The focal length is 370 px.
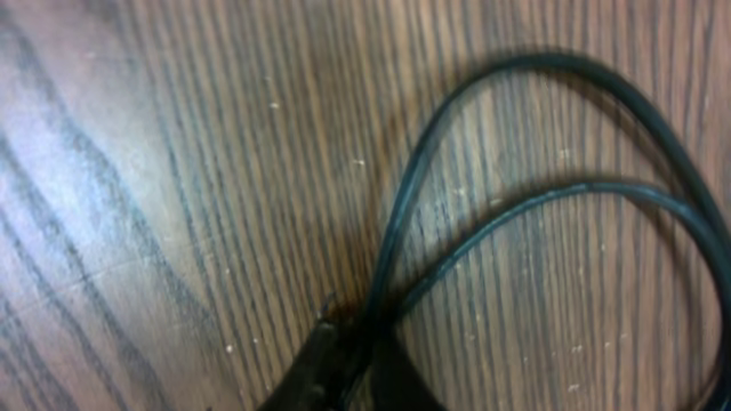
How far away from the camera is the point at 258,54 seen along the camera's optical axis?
3.40 inches

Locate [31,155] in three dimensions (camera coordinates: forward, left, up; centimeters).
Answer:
(8.5, 7.7, 1.1)

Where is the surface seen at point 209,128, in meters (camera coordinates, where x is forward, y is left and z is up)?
(0.088, 0.036, 0.018)

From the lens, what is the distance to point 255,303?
97 mm

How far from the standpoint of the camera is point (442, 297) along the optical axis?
0.102m

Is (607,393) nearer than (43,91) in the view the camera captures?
No

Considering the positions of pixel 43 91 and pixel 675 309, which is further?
pixel 675 309

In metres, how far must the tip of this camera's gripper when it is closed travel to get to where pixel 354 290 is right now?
0.013

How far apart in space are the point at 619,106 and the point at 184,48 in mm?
111

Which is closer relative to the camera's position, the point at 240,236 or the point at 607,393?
the point at 240,236

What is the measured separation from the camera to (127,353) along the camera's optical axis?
9.5 cm

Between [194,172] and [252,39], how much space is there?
0.035 meters

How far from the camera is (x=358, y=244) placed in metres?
0.097

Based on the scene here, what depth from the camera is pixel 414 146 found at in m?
0.094

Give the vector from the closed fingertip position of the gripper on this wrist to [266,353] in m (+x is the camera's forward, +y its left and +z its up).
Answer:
(0.005, 0.026, -0.006)

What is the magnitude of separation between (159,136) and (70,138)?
20mm

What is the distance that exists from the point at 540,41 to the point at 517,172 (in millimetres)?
34

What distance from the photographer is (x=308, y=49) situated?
8.7 cm

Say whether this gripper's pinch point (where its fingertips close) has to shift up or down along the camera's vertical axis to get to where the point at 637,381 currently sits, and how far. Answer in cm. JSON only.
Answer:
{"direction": "down", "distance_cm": 2.1}

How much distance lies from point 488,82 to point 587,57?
1.08 inches

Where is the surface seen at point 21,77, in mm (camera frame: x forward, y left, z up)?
(82, 76, 28)

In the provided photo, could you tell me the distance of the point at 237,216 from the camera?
9.2 cm

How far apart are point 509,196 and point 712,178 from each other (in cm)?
6.1

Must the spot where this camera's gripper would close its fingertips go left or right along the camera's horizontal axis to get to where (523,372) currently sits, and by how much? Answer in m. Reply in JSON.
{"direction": "right", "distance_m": 0.048}

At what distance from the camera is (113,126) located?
0.281 ft
